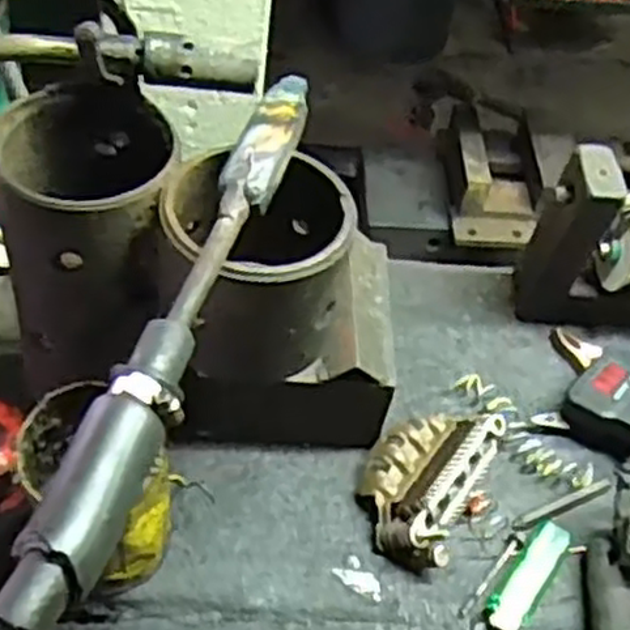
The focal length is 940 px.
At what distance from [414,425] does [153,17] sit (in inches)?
14.17

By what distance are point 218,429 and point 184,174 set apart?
212mm

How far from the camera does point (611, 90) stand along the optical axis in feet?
7.650

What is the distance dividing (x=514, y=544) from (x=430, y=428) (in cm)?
8.8

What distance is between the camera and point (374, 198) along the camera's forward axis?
99.4 cm

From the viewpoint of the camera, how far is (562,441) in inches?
25.51

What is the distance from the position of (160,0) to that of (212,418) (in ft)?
1.043

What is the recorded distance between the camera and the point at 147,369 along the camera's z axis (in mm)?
348

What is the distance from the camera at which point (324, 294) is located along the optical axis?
43.0cm

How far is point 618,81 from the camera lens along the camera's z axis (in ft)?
7.896

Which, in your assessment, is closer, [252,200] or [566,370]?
[252,200]

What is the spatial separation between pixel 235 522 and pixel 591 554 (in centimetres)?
21.7

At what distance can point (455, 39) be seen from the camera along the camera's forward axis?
8.576ft

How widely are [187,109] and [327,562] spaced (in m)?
0.398

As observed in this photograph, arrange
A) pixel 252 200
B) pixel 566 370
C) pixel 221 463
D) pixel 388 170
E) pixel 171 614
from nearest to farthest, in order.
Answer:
pixel 252 200
pixel 171 614
pixel 221 463
pixel 566 370
pixel 388 170

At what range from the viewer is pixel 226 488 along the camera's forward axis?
58.2 cm

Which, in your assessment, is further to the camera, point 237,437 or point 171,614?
point 237,437

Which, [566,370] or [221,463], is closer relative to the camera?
[221,463]

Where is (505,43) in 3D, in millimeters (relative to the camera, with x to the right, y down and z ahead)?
(502, -718, 2547)

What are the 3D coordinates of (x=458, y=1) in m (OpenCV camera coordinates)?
(0.383, -0.841, 2.579)

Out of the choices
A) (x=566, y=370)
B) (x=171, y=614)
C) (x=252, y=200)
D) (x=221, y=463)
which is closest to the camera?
(x=252, y=200)

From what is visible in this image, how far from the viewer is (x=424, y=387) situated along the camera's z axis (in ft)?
2.153

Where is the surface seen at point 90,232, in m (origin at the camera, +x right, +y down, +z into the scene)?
(-0.102, -0.038, 0.423)
